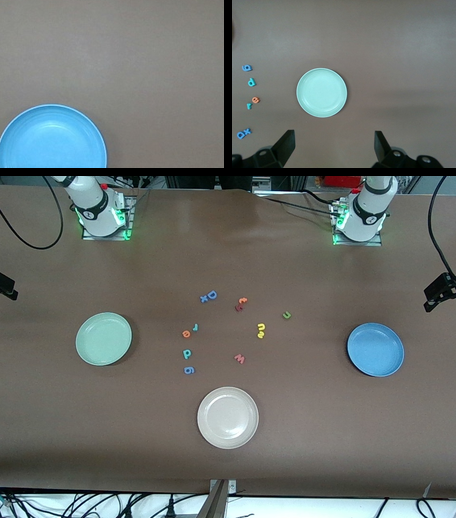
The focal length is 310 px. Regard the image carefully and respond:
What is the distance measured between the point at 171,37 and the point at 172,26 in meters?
0.022

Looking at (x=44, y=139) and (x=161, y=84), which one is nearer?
(x=44, y=139)

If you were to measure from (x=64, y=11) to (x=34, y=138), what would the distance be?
0.802ft

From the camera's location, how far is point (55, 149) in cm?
56.4

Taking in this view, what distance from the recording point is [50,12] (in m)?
0.584

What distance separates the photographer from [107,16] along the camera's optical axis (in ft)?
1.957

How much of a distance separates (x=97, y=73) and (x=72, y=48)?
6.7cm

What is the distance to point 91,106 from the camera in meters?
0.583

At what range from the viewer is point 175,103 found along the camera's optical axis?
60.3 cm

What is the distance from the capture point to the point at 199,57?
0.613 meters

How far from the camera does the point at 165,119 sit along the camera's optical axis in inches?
23.56

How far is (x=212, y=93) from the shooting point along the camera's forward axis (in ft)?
2.009

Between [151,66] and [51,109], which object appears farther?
[151,66]

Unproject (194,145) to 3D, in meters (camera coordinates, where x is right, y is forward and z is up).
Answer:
(0.154, 0.602, -0.117)

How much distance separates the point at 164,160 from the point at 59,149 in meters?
0.197

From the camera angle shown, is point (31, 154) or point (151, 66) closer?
point (31, 154)

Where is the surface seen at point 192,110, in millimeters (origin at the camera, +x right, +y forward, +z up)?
(151, 606, -50)

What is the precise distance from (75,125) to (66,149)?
0.156 feet

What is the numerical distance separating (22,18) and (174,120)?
1.127 feet

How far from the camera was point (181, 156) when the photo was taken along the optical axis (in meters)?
0.598

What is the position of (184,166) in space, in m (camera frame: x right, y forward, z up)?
(0.135, 0.597, -0.156)
